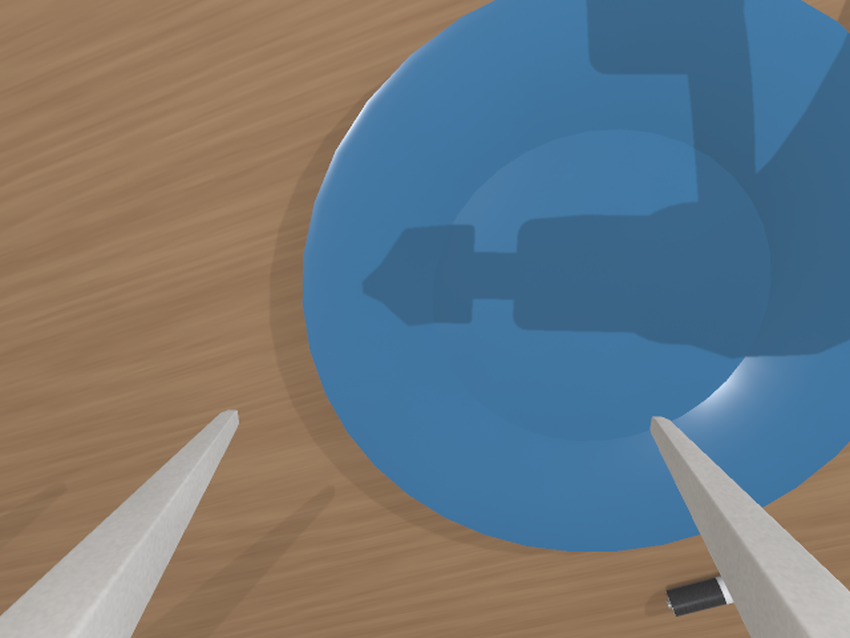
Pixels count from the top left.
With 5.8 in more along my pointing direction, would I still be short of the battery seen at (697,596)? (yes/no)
no
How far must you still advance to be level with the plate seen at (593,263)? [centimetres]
That'd be 8.5 cm.
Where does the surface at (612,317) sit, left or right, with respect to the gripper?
From what I can see, right.
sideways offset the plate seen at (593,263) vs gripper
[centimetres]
5.0 cm right, more or less.
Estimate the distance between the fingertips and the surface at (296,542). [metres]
About 0.164 m from the surface at (296,542).
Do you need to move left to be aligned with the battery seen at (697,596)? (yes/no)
no
